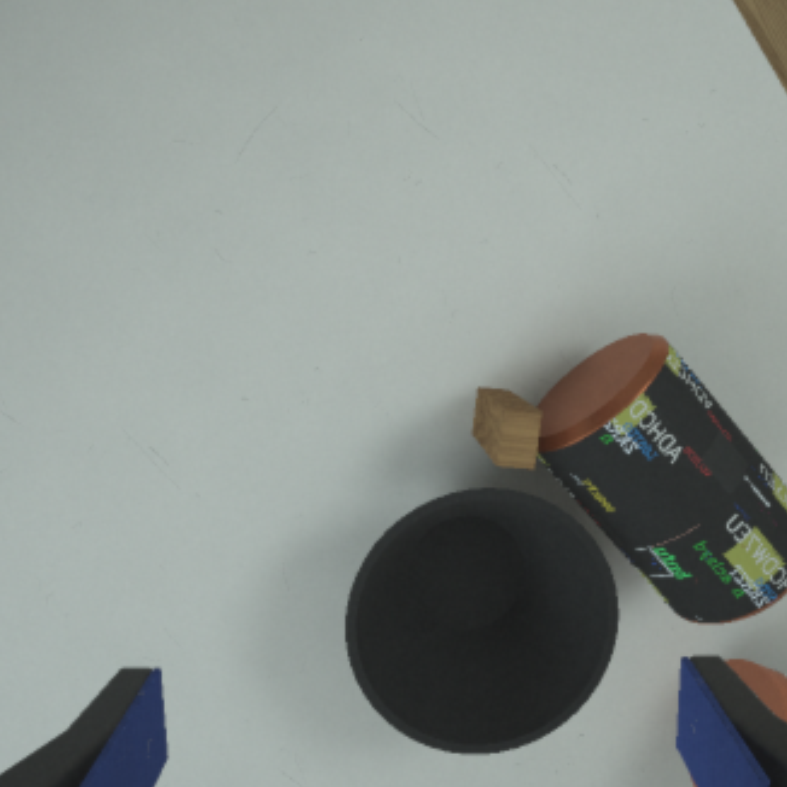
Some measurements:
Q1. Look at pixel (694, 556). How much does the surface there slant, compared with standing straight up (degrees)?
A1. 61

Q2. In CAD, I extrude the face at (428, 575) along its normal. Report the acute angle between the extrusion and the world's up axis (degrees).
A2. 0

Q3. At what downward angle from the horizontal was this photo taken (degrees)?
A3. 81

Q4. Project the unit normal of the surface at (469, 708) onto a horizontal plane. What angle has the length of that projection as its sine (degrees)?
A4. 65

